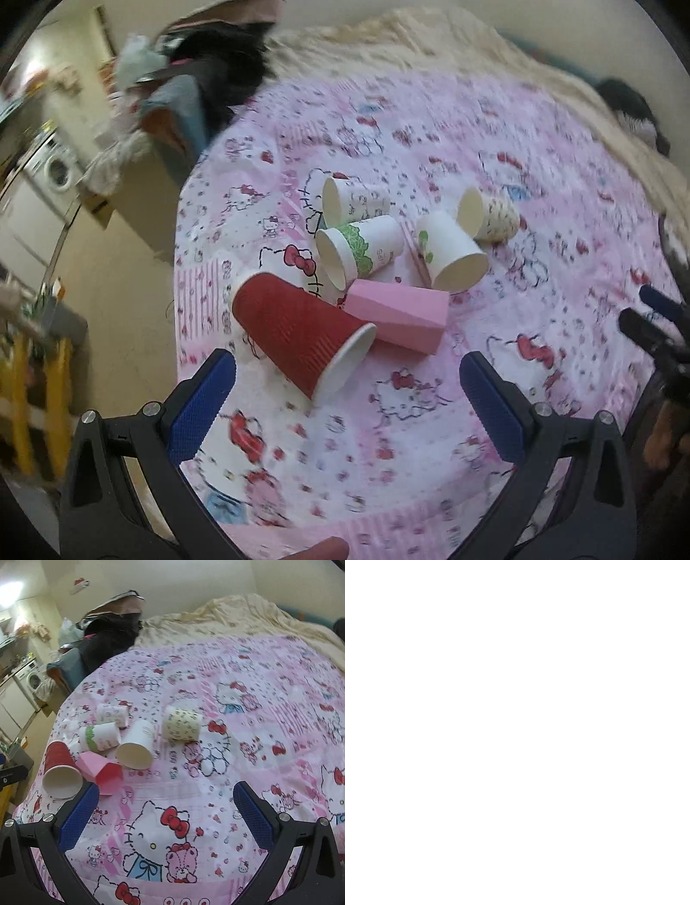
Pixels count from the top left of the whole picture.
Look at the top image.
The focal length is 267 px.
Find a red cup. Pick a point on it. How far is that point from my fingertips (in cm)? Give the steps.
Where the fingertips would meet: at (346, 346), depth ~ 13.1 cm
Red cup: at (302, 334), depth ~ 20.0 cm
Ahead = object depth - fingertip depth = 20.0 - 13.1 = 6.9 cm
Right of the fingertips ~ -3.4 cm
Down from the fingertips ~ 1.0 cm
Distance = sqrt(ahead**2 + right**2 + down**2) = sqrt(6.9**2 + (-3.4)**2 + 1.0**2) = 7.8 cm
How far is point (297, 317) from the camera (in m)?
0.21
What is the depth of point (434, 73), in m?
0.71
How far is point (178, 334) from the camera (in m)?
0.29
